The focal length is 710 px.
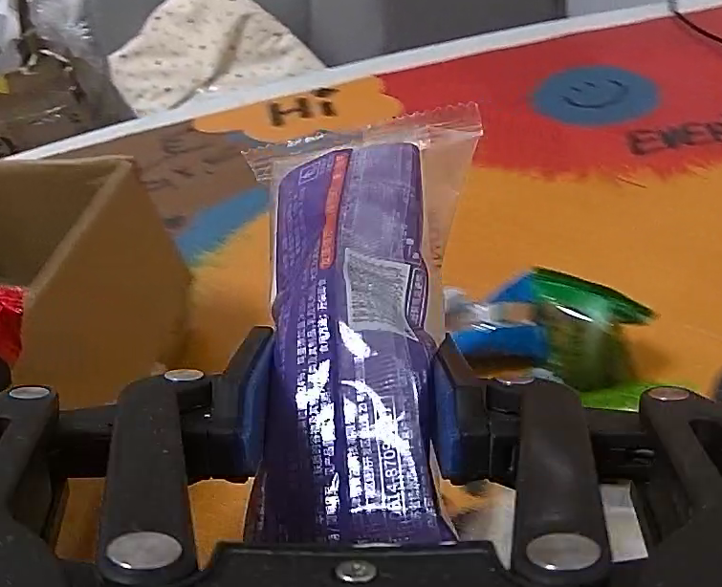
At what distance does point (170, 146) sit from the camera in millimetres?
542

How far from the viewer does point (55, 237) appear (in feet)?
1.176

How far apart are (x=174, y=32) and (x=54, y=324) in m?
0.879

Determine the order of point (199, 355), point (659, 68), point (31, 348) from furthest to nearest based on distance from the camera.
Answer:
point (659, 68)
point (199, 355)
point (31, 348)

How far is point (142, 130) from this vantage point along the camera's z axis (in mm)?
571

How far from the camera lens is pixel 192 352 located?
14.49 inches

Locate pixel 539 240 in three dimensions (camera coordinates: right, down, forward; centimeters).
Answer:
(9.8, -2.8, 38.6)

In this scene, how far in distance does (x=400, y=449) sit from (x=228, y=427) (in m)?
0.029

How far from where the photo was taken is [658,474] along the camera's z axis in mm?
84

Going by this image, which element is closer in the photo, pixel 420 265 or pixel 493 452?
pixel 493 452

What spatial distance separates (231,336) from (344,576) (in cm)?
31.9

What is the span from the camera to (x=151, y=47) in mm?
1016

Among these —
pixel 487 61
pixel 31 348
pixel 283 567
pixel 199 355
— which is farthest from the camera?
pixel 487 61

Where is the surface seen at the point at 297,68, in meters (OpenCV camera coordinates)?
(-0.096, -0.340, 1.049)

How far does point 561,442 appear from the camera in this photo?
0.276 ft

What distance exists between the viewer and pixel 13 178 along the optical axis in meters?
0.339

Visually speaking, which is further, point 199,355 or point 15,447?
point 199,355

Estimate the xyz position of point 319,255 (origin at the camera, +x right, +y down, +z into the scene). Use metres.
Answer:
(-0.008, -0.007, 0.139)

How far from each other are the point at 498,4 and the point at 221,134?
5.785 ft

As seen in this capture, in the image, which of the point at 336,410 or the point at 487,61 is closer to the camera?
the point at 336,410

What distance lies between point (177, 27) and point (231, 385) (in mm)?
1033

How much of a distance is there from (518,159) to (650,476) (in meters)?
0.384

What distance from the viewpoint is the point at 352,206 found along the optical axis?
5.67 inches
